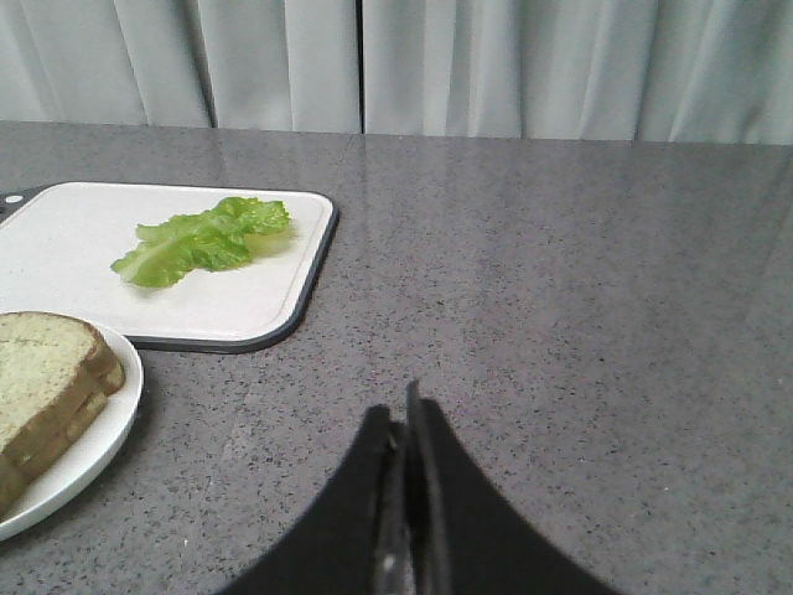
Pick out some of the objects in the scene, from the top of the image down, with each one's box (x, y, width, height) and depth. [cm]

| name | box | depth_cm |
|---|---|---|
| white cutting board | [0, 182, 338, 170] | 54.2 |
| green lettuce leaf | [112, 197, 178, 91] | 52.1 |
| white plate | [0, 321, 142, 219] | 36.0 |

